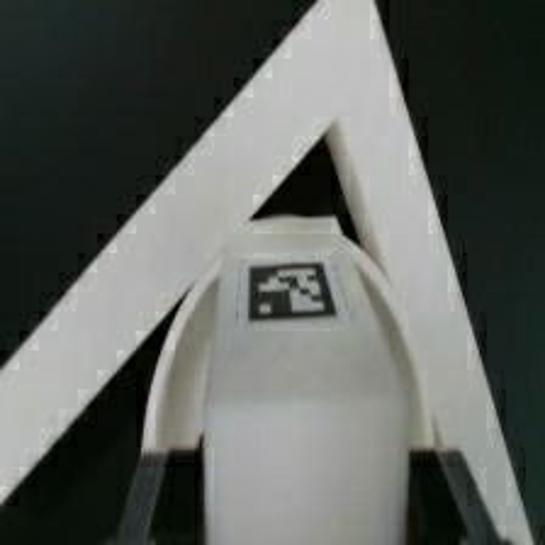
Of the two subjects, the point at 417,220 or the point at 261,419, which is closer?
the point at 261,419

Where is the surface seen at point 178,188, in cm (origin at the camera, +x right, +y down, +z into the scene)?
(-3.0, -1.4, 11.9)

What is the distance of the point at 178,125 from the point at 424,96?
97 millimetres

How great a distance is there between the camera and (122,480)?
6.33 inches

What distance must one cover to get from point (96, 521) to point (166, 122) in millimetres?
99

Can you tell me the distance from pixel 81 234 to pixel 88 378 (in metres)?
0.040

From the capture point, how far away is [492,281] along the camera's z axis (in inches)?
6.61

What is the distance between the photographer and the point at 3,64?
138 mm

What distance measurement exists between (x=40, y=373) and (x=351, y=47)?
11.3cm

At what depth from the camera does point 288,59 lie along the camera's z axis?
11.8 centimetres

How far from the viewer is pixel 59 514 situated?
0.160 meters

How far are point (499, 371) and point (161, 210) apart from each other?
151 millimetres

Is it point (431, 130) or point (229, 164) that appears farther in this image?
point (431, 130)

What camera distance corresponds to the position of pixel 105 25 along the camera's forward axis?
140mm

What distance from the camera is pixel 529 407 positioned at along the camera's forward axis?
0.178 m

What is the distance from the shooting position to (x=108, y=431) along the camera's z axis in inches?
6.20

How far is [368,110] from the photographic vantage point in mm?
123

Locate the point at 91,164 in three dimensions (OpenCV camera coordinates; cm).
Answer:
(-7.0, -2.2, 14.5)

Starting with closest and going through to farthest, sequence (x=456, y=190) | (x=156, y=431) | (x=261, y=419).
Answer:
(x=261, y=419), (x=156, y=431), (x=456, y=190)

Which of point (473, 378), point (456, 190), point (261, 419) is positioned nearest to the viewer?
point (261, 419)

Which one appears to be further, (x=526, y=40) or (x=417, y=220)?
(x=526, y=40)

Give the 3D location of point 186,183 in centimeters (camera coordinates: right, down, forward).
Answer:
(-2.8, -1.5, 11.9)

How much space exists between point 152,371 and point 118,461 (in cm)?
2.6
